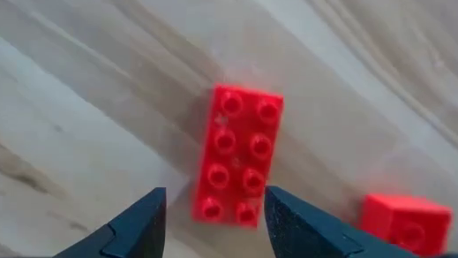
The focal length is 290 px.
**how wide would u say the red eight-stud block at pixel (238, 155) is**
Approximately 3.2 cm.

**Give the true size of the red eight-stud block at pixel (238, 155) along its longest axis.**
I make the red eight-stud block at pixel (238, 155) about 6.3 cm.

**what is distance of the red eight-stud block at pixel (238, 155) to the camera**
Looks like 12.9 cm.

